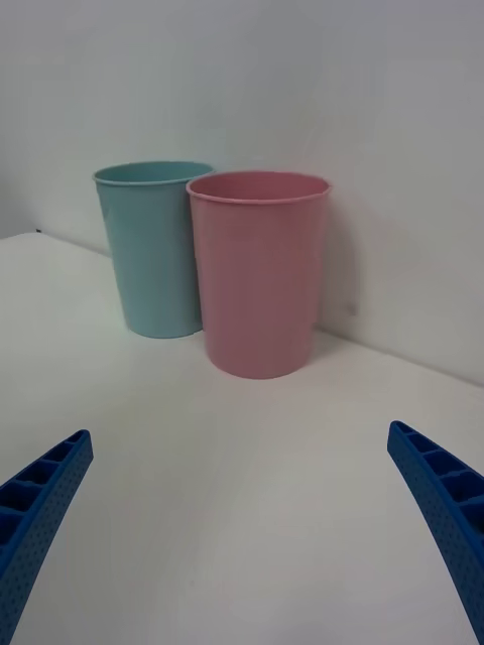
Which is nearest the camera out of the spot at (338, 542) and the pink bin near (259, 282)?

the spot at (338, 542)

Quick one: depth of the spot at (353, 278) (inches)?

about 21.0 inches

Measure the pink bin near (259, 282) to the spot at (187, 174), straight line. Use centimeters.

about 26.1 centimeters

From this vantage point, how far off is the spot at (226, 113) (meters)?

about 0.543 meters

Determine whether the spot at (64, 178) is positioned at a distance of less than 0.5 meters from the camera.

no

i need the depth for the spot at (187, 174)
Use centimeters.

about 58.9 centimeters

